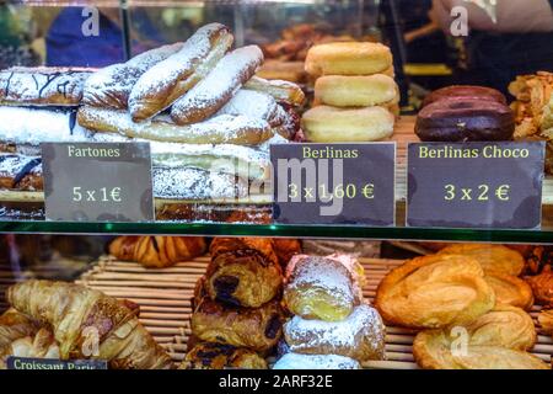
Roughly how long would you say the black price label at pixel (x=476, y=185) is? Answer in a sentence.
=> Measured along its longest side, the black price label at pixel (x=476, y=185) is about 9.1 centimetres.
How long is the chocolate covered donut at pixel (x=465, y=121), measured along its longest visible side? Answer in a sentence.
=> At its longest, the chocolate covered donut at pixel (x=465, y=121) measures roughly 6.9 centimetres.
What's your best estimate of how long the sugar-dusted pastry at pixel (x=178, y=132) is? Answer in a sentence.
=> Lengthwise, the sugar-dusted pastry at pixel (x=178, y=132) comes in at around 14.3 centimetres.
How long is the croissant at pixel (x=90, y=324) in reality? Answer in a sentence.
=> The length of the croissant at pixel (x=90, y=324) is about 14.1 centimetres.
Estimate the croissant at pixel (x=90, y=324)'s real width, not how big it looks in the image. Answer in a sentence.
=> Side to side, the width of the croissant at pixel (x=90, y=324) is about 5.7 centimetres.
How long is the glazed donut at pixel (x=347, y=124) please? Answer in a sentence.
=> End to end, the glazed donut at pixel (x=347, y=124) spans about 7.0 centimetres.
